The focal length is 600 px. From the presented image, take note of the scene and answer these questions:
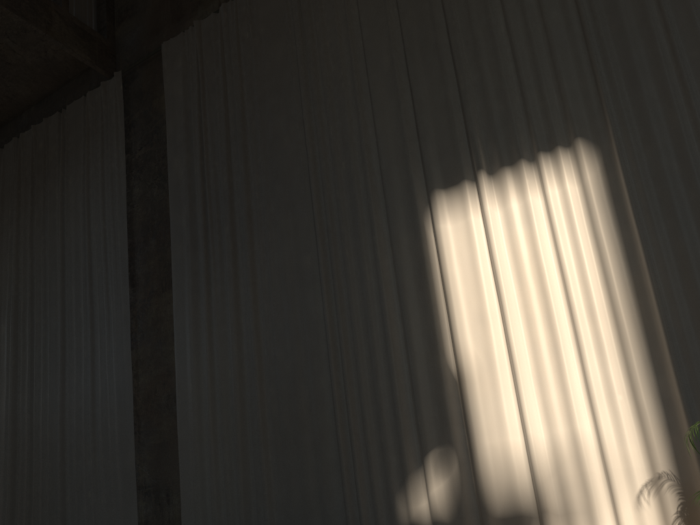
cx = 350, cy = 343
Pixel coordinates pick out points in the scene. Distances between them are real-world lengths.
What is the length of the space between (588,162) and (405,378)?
9.64ft

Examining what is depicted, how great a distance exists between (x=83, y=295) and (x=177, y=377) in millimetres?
2690

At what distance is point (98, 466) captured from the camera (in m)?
9.09

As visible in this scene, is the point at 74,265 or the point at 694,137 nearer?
the point at 694,137

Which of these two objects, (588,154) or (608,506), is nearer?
(608,506)

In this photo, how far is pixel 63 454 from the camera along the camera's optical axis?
31.1 feet

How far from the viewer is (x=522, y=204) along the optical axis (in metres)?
6.35

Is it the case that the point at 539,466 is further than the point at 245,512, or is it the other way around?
the point at 245,512

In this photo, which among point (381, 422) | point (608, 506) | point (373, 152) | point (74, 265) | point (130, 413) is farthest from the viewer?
point (74, 265)

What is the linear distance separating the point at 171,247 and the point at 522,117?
17.2ft

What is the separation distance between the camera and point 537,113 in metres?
6.42

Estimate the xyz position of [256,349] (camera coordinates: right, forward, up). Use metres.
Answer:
(-1.21, 7.80, -0.08)

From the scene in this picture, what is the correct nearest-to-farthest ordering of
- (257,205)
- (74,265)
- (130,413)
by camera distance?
1. (257,205)
2. (130,413)
3. (74,265)

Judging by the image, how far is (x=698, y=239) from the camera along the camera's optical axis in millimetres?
5458

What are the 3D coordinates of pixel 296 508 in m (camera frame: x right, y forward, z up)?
(-0.64, 7.18, -1.97)

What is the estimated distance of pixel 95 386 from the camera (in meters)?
9.41

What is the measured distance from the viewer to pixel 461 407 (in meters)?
6.40

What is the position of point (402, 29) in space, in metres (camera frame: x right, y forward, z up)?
(0.66, 7.44, 3.90)

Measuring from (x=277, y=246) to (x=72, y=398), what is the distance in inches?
175

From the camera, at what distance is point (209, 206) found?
868 centimetres

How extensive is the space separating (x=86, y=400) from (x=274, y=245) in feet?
13.3

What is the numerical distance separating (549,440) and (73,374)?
7519 mm

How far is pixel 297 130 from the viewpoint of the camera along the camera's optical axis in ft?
26.5
